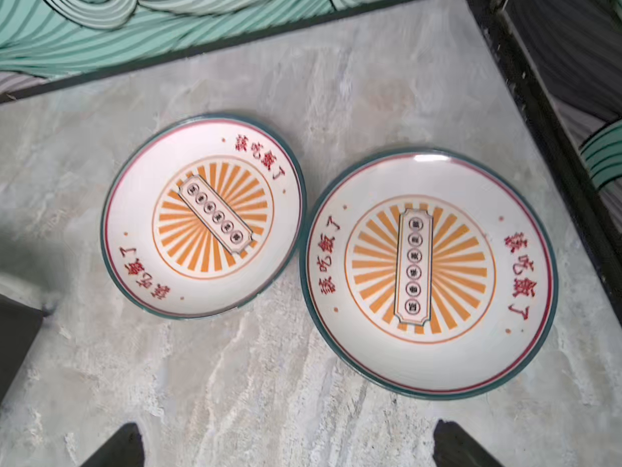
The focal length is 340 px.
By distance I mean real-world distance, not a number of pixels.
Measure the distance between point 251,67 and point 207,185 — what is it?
0.154m

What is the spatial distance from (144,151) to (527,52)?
1.494 ft

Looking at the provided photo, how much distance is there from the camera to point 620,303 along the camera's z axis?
289 millimetres

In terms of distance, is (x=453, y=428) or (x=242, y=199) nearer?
(x=453, y=428)

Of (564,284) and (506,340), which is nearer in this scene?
(506,340)

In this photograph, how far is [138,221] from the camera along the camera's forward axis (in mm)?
328

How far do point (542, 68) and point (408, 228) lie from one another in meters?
0.265

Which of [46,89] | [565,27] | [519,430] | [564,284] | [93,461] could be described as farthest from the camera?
[46,89]

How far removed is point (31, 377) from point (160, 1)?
404 mm

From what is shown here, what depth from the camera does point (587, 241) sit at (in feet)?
1.005

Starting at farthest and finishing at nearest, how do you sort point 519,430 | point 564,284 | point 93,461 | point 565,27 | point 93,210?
point 565,27
point 93,210
point 564,284
point 519,430
point 93,461

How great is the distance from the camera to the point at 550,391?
26.7 cm

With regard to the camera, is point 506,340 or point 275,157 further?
point 275,157

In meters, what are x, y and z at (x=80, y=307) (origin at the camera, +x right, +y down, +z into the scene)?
(-0.223, 0.067, 0.307)

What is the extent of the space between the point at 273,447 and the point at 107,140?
1.149 ft

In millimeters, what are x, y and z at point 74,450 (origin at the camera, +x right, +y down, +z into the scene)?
(-199, 171, 263)

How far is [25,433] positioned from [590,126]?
1.956ft

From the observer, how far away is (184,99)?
1.283 ft

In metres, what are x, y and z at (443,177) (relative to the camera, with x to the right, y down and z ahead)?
(0.118, -0.047, 0.320)

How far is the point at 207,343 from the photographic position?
0.291 metres

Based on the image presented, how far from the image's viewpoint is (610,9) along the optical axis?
332 mm

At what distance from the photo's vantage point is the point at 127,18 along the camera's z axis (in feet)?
1.333

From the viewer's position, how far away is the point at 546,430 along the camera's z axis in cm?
25.8
